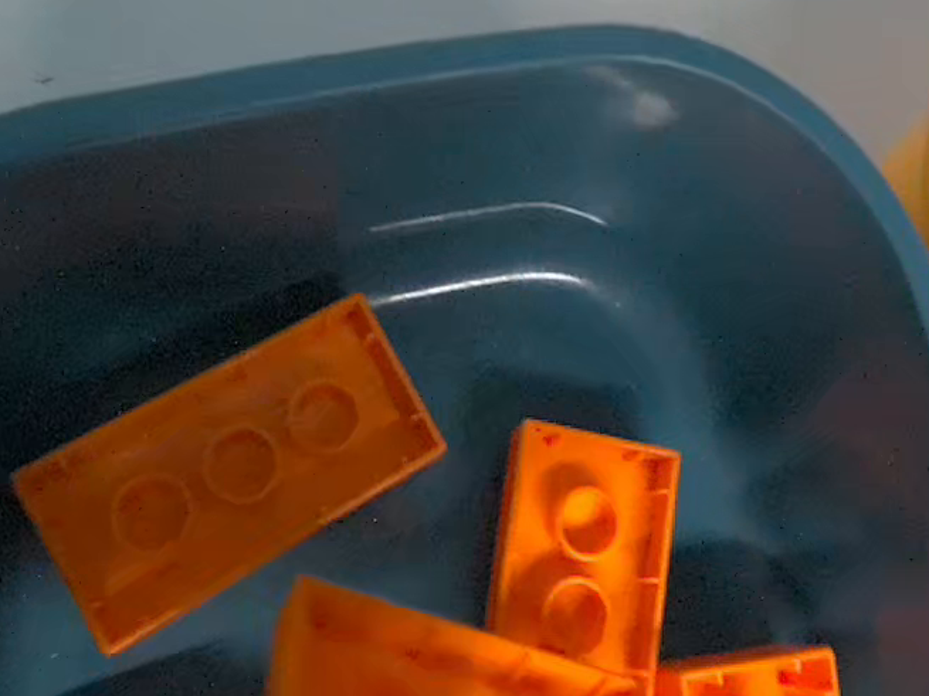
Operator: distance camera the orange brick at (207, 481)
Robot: Maybe 16.2 centimetres.
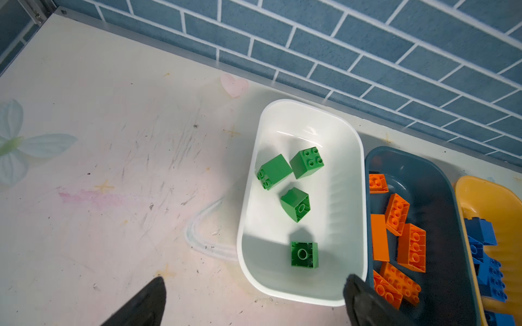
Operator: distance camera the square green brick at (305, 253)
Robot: Maybe 26.2 centimetres.
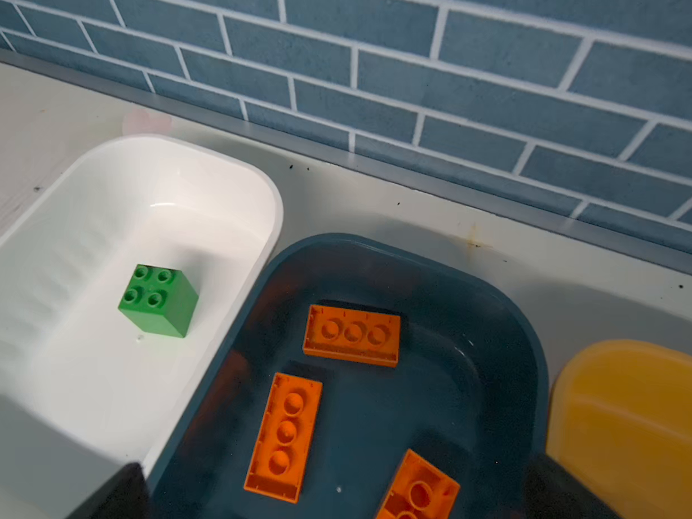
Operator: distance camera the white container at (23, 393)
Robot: Maybe 26.0 centimetres.
